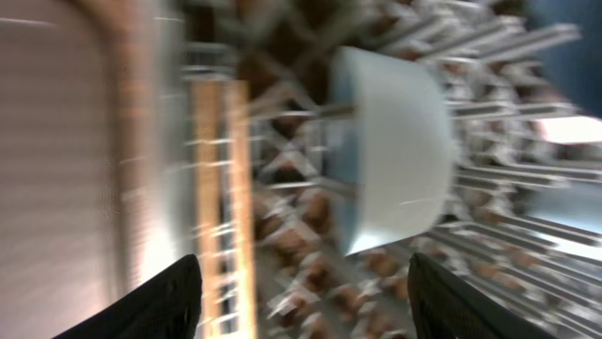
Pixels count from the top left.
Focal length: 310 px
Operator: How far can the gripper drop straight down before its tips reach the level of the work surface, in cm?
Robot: 15.1
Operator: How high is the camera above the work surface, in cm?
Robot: 23.8
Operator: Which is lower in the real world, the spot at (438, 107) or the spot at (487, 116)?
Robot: spot at (487, 116)
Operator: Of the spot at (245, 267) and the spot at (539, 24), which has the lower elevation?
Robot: spot at (245, 267)
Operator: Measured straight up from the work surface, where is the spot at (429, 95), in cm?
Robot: 11.3
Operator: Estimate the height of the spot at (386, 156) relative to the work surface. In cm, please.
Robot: 11.9
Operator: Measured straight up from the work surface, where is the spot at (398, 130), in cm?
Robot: 11.8
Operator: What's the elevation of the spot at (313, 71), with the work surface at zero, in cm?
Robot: 0.0
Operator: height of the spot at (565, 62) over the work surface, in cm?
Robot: 6.5
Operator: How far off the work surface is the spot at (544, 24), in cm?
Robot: 5.7
